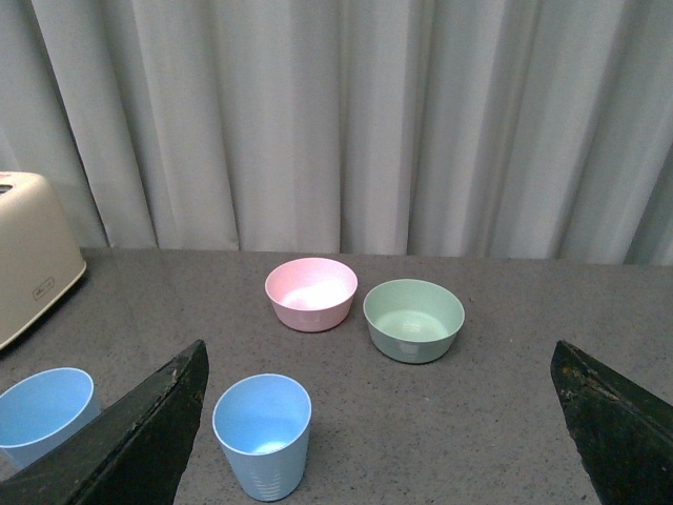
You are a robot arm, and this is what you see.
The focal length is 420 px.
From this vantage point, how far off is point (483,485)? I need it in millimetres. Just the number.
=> 357
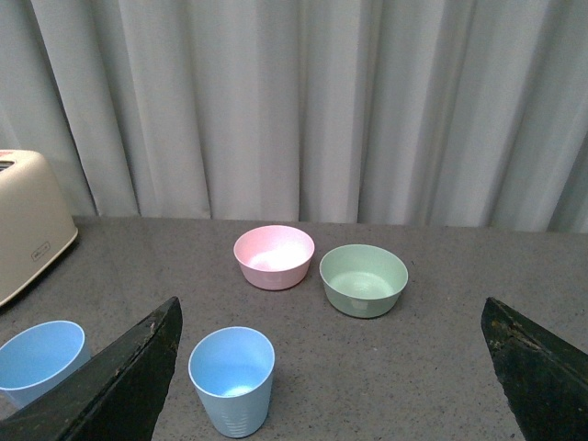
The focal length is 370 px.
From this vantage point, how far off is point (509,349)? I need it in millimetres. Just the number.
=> 88
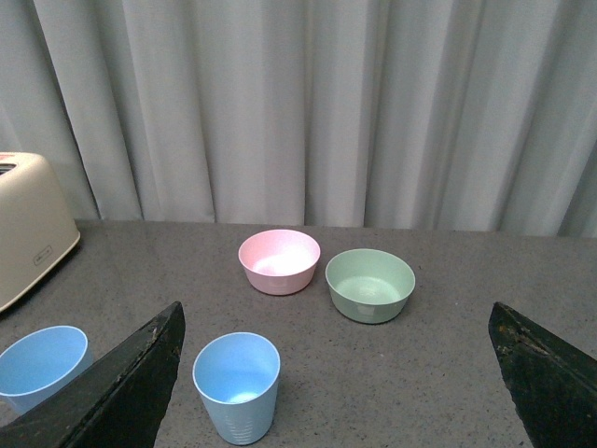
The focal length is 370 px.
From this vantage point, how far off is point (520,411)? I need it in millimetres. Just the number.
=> 87
